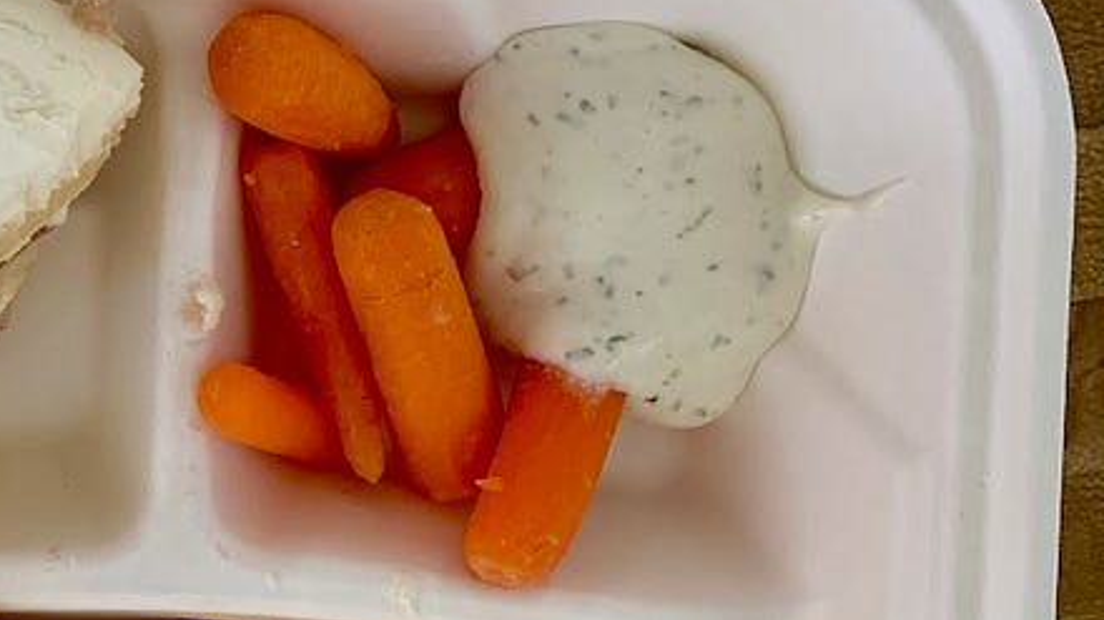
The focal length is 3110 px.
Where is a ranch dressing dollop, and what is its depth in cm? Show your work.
Position in the image: (636, 214)
Opposite edges: (540, 28), (736, 400)
Apparent span = √((736 − 540)² + (400 − 28)²) = 420 px
True span ≈ 5.7 cm
Depth = focal length × true span ÷ apparent span = 3110 × 5.7 ÷ 420 = 42.2 cm
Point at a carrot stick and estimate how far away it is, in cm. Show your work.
Position in the image: (317, 294)
Opposite edges: (267, 144), (375, 483)
Apparent span = √((375 − 267)² + (483 − 144)²) = 356 px
True span ≈ 4.8 cm
Depth = focal length × true span ÷ apparent span = 3110 × 4.8 ÷ 356 = 41.9 cm
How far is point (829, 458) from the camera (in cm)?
41.5
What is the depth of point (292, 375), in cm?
43.1
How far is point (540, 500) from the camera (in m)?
0.41
